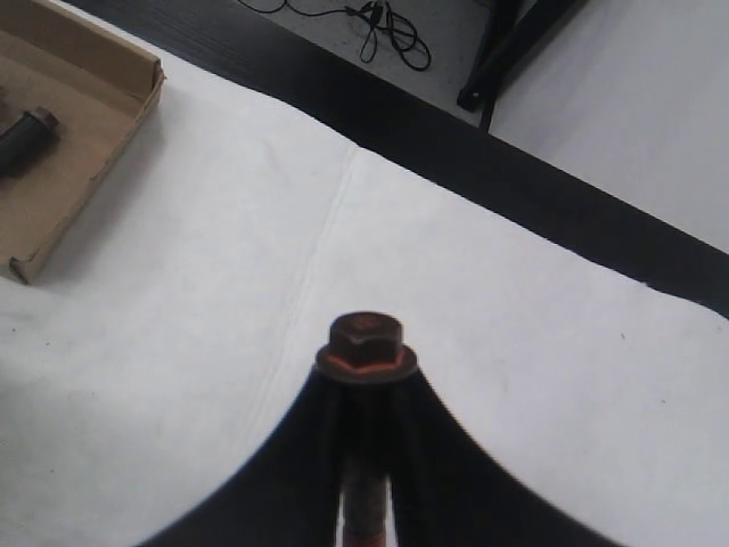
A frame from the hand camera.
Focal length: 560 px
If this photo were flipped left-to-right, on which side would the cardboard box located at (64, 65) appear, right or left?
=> Right
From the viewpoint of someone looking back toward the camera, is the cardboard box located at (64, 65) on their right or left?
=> Right
